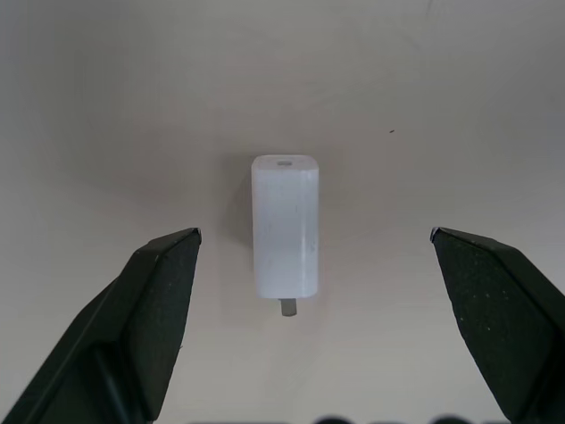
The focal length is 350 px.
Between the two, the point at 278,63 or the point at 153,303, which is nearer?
the point at 153,303

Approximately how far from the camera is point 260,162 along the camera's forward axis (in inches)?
4.91

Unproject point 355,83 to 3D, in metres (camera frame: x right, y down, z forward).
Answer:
(0.028, -0.049, 0.134)

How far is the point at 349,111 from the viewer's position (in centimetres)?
13.7

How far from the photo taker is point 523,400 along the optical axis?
66mm

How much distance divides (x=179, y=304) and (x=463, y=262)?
7.0 cm

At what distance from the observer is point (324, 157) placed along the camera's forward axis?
5.64 inches

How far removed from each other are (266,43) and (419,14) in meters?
0.056

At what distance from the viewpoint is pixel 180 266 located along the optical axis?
0.088 metres

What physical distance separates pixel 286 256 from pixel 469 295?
0.062 metres

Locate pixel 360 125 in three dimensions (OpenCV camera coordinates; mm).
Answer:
(31, -34, 139)

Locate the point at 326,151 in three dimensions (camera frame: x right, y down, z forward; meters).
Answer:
(0.018, -0.024, 0.142)

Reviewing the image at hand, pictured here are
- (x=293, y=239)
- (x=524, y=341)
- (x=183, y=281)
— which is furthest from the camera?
(x=293, y=239)

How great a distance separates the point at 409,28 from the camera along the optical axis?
0.418 ft

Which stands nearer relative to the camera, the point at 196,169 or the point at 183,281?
the point at 183,281

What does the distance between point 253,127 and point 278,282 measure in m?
0.061

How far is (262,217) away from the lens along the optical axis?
123mm

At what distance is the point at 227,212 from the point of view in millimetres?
150

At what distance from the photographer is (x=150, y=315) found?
6.7cm

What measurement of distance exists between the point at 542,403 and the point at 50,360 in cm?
8.7

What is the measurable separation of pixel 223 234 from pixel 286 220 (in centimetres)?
4.0

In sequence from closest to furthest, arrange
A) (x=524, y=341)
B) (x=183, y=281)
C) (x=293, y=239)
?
1. (x=524, y=341)
2. (x=183, y=281)
3. (x=293, y=239)

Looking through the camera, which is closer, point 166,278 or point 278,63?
point 166,278
